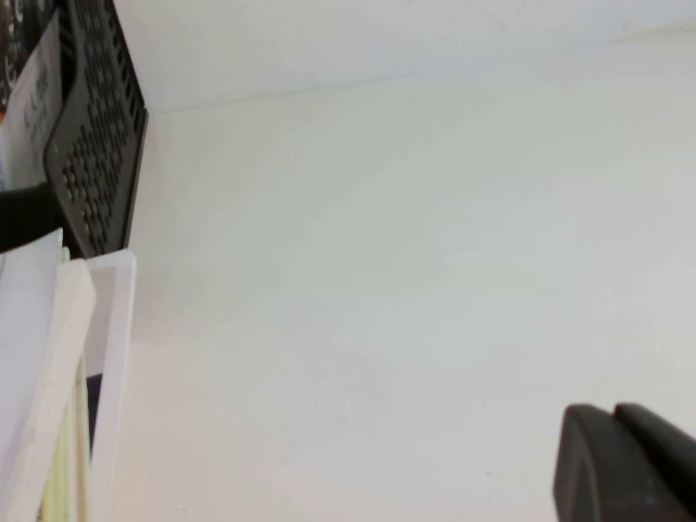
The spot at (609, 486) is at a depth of 8.7 cm.
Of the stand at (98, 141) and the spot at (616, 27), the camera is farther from the spot at (616, 27).
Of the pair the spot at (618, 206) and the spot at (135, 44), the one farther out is the spot at (135, 44).
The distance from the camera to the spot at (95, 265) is 33.8 cm.
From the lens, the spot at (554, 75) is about 56.1 cm away.
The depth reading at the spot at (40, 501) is 20.8 cm.
